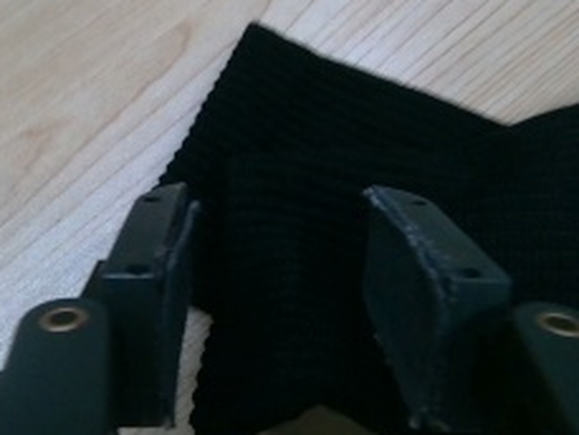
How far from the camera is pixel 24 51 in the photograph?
0.478 ft

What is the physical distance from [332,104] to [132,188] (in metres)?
0.05

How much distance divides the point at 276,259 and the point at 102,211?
0.169ft

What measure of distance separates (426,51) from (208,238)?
86mm

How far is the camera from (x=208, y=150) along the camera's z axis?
123 millimetres

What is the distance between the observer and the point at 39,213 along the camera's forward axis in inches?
5.09

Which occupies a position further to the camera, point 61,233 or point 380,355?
point 61,233

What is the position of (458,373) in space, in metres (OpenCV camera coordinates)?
(0.022, 0.020, 0.076)

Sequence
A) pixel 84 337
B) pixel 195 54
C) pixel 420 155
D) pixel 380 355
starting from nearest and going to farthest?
pixel 84 337, pixel 380 355, pixel 420 155, pixel 195 54

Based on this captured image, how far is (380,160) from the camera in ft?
0.40

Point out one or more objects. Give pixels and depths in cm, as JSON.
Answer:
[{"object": "ribbed cuff", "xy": [451, 178], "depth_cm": 12.1}]

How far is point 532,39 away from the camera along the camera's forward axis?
159 mm

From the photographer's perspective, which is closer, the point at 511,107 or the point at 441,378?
the point at 441,378

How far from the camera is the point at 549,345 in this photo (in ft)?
0.22

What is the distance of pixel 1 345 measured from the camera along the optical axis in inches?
4.63

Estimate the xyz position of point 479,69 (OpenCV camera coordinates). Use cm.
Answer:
(5.1, -4.0, 15.4)

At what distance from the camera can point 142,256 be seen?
0.246 feet

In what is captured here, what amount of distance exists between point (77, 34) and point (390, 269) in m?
0.11
